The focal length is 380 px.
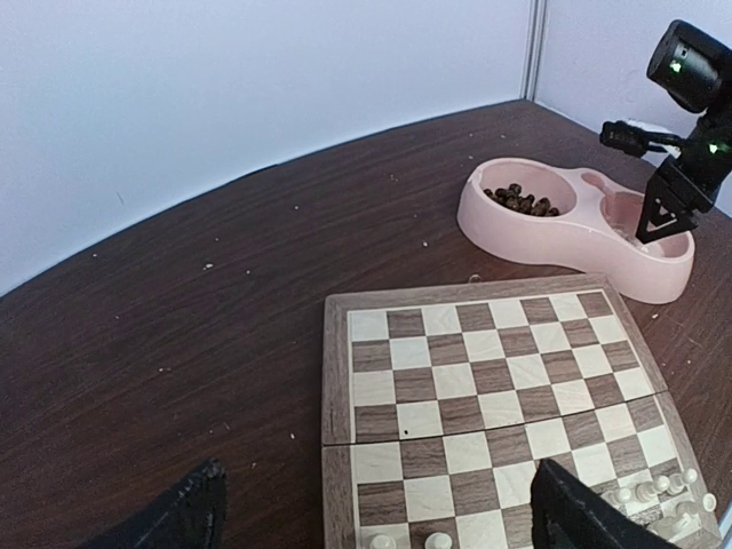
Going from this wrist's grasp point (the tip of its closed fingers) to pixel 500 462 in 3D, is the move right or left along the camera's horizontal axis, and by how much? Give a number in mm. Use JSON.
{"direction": "right", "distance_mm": 84}

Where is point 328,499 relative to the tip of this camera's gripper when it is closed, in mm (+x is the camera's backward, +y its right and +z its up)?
(-133, -32, -87)

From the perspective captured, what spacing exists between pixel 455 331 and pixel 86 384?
0.37 m

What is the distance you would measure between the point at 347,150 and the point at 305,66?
0.505ft

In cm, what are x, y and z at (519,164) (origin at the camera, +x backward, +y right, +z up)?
(-46.0, 18.6, 15.8)

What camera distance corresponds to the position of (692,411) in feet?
0.86

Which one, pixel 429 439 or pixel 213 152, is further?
pixel 213 152

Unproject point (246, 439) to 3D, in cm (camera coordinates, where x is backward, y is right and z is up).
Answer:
(-28.1, -10.4, -12.3)

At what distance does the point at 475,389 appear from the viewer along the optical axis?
0.28 meters

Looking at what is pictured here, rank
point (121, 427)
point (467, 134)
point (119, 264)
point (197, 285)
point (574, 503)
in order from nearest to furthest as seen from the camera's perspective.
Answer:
point (574, 503)
point (121, 427)
point (197, 285)
point (119, 264)
point (467, 134)

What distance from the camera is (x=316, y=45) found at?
514 mm

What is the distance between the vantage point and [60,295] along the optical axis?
40.6 centimetres

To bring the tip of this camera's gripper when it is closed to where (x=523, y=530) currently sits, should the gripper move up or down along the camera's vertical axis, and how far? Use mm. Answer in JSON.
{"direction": "down", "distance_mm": 105}

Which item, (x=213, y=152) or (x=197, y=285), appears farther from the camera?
(x=213, y=152)

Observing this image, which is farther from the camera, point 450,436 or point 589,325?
point 589,325

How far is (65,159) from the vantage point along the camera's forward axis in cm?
40.4

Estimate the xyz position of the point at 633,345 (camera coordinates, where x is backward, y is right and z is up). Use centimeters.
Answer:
(-29.1, 23.0, -5.4)

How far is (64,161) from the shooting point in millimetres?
405

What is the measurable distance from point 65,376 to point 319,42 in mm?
574

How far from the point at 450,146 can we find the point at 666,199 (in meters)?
0.37

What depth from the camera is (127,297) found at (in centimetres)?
39.6

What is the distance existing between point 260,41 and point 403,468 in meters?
0.56

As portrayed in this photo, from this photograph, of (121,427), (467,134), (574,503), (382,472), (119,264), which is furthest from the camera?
(467,134)

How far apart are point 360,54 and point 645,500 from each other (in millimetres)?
682

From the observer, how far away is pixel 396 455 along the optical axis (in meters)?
0.25

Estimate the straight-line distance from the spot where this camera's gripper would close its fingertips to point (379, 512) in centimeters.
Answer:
15.6

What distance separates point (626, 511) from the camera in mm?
198
